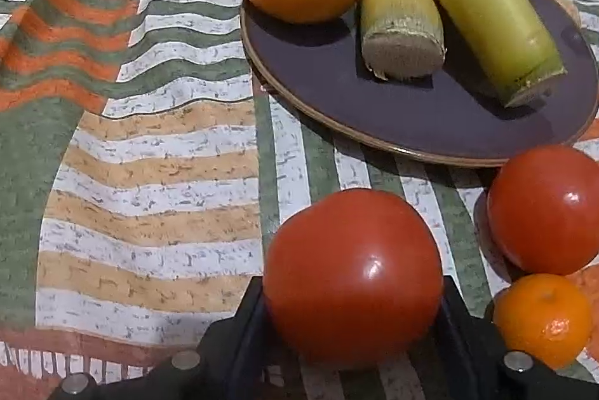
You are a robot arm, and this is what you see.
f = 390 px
Q: Does the red tomato at 354,282 measure wider than 0.02 m across?
A: yep
Q: Find the real distance, not the image one, between the bedspread at 72,170 and the dark purple plate at 439,119.
A: They're about 0.152 m apart.
Q: Which of the bedspread or the red tomato at 354,282 is the shorter distance from the camera?
A: The nearer one is the red tomato.
